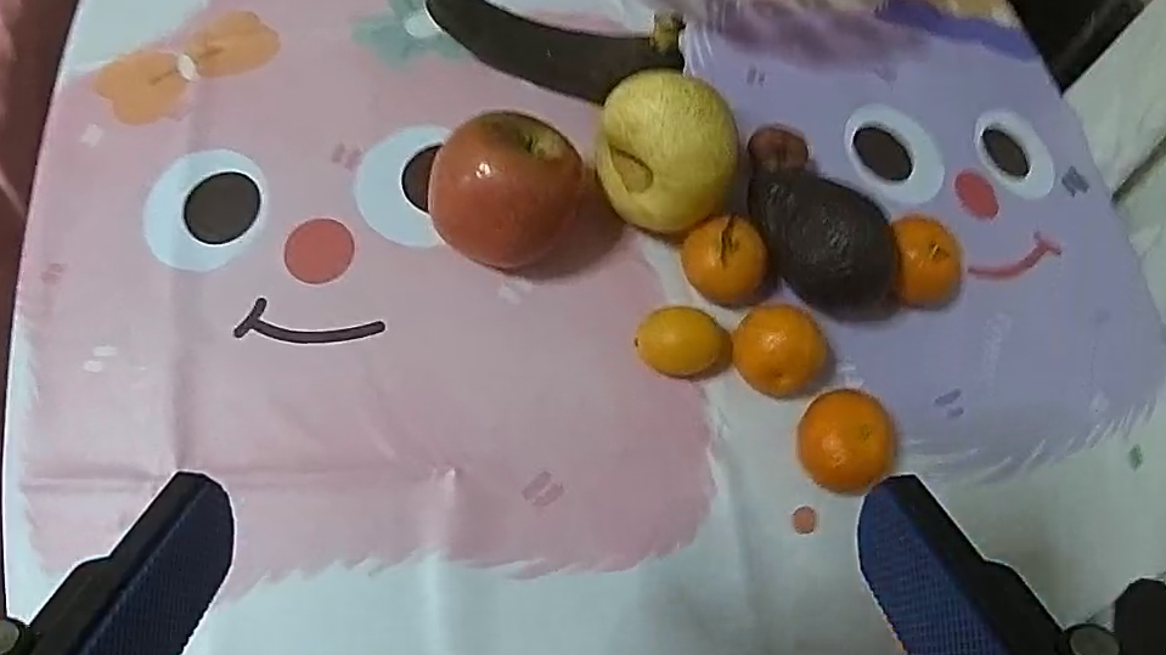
Looking at the picture, is the cartoon-face cloth near (348, 371) down or up from the blackened banana near (542, 41)? Just say which.
down
I'm curious, is the yellow pear near (666, 151) narrower than 0.03 m? Answer yes or no.
no
For the cartoon-face cloth near (348, 371) to end up at the dark avocado near (822, 230), does it shift right or left?
right
Tell me whether the dark avocado near (822, 230) is left or right of the blackened banana near (542, 41) in the image.
right
To get the red apple near (506, 187) over to the dark avocado near (822, 230), would it have to go right or left in the image?
right
